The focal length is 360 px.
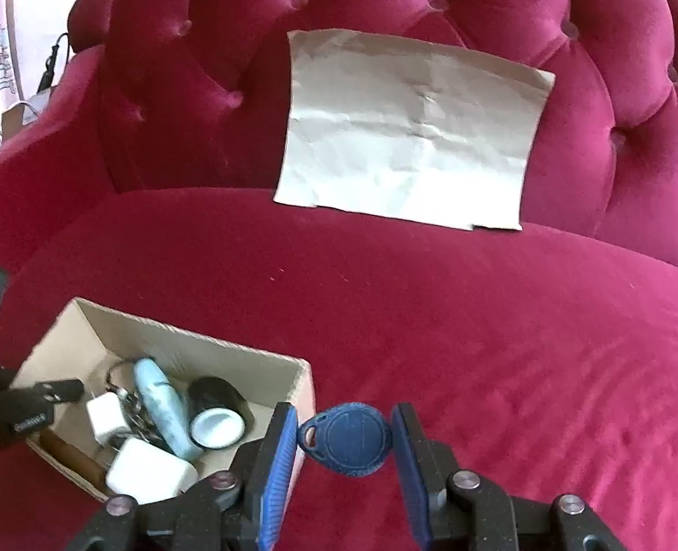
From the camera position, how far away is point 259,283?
1.109 ft

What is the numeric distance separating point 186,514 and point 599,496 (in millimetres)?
267

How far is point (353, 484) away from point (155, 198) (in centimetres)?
50.6

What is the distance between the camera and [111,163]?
555 mm

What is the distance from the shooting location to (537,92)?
1.074 feet

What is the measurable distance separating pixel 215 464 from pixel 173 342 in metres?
0.087

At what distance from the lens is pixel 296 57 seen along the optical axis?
38.0 centimetres

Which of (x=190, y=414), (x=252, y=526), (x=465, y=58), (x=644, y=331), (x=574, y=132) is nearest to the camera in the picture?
(x=252, y=526)

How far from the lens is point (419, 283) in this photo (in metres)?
0.330

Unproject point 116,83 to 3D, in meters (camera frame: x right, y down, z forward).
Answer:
(-0.389, -0.355, 0.476)

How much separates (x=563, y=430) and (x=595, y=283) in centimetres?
19.8

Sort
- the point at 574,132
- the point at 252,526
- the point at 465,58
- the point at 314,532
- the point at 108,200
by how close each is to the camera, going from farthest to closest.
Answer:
the point at 108,200, the point at 574,132, the point at 465,58, the point at 314,532, the point at 252,526

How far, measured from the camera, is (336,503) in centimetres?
18.9

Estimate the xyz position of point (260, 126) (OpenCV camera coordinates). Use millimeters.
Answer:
(-109, -212, 466)

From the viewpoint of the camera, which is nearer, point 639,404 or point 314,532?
point 314,532

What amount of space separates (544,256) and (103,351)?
468 mm

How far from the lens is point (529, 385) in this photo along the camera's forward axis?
0.241 meters

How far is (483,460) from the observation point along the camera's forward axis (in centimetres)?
20.2

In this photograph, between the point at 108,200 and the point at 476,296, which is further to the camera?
the point at 108,200

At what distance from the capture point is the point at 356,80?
1.269 ft

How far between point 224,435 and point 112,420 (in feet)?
0.288

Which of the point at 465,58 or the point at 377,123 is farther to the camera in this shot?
the point at 377,123

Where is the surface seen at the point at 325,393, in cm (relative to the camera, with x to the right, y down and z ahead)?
(-1.0, 8.5, 24.9)
